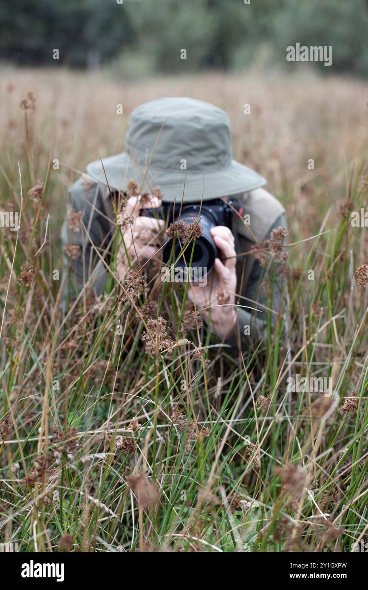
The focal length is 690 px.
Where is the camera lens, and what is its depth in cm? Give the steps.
Pixel: (199, 246)
Endpoints: (191, 268), (198, 207)
Apparent size = √((198 - 191)² + (268 - 207)²) = 61 px
Real size ≈ 10.4 cm
Depth = focal length · real size / apparent size = 690 · 10.4 / 61 = 117.6 cm
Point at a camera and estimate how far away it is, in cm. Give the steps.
Pixel: (201, 242)
Endpoints: (173, 264), (216, 199)
Apparent size = √((216 - 173)² + (264 - 199)²) = 78 px
Real size ≈ 13.6 cm
Depth = focal length · real size / apparent size = 690 · 13.6 / 78 = 120.3 cm
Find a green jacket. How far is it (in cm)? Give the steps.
Pixel: (244, 242)
Endpoints: (65, 224), (279, 275)
Apparent size = √((279 - 65)² + (275 - 224)²) = 220 px
Real size ≈ 47.0 cm
Depth = focal length · real size / apparent size = 690 · 47.0 / 220 = 147.4 cm
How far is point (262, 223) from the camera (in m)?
1.480
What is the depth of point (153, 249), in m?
1.275
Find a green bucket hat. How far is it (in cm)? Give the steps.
Pixel: (177, 154)
Endpoints: (89, 164), (264, 178)
Apparent size = √((264 - 89)² + (178 - 164)²) = 176 px
Real size ≈ 34.3 cm
Depth = focal length · real size / apparent size = 690 · 34.3 / 176 = 134.5 cm
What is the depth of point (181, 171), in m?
1.346
